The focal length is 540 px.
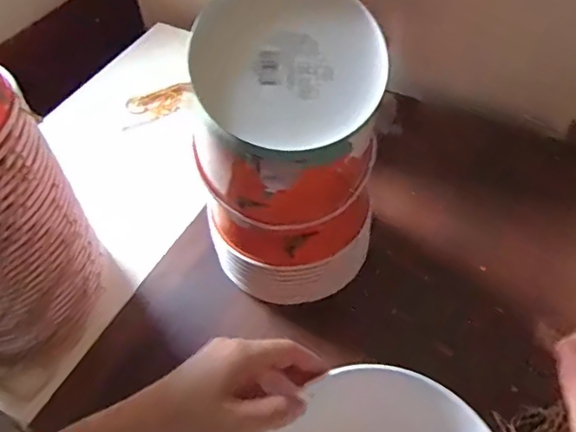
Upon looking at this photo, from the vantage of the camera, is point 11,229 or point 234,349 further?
point 11,229

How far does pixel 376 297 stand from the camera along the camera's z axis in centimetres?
57.2

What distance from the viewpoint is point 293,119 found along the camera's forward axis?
34.9cm

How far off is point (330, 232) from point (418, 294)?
133 mm

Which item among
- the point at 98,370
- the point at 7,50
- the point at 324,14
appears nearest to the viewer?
the point at 324,14

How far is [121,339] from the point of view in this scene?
54.2 centimetres

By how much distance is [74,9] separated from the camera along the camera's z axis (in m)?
1.008

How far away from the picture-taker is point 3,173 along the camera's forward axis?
0.404m

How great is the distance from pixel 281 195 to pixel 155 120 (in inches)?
13.72

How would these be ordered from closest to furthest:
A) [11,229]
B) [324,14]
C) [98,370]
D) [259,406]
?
[259,406] < [324,14] < [11,229] < [98,370]

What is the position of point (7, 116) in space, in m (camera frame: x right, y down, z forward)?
(-0.203, -0.072, 0.400)

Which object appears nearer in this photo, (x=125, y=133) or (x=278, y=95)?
(x=278, y=95)

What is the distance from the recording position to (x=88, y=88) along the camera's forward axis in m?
0.771

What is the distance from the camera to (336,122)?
0.348m

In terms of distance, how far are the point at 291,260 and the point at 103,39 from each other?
771 mm

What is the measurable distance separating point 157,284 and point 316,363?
0.273 meters

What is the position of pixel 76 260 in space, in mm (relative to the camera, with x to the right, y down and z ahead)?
(-196, 42, 512)

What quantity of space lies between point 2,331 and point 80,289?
74mm

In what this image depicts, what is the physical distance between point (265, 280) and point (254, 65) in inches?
9.09

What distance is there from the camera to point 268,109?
35.0cm

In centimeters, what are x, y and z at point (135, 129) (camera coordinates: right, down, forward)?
(-20.5, -11.7, 74.0)

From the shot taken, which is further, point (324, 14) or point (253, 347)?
point (324, 14)

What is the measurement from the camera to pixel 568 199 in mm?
653
